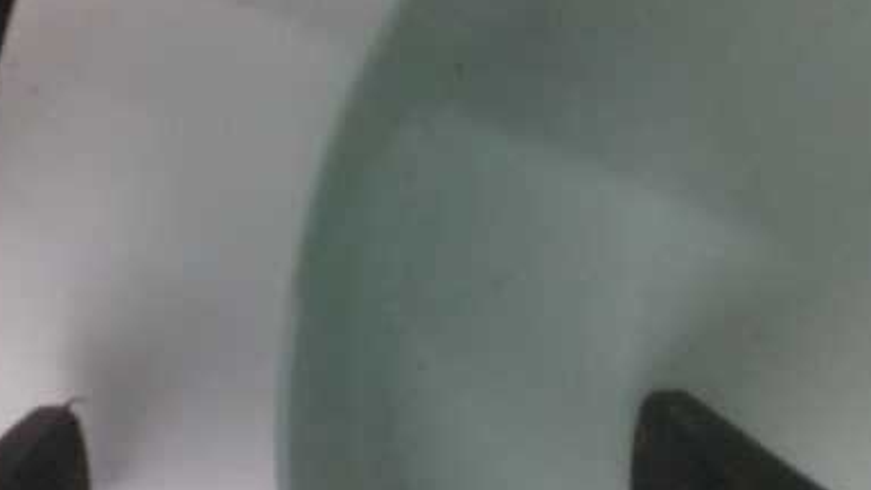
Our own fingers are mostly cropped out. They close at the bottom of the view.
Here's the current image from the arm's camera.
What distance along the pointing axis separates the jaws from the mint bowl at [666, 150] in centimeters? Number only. 1.2
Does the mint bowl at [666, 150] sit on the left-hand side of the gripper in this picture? No.
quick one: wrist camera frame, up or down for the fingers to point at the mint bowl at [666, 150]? up
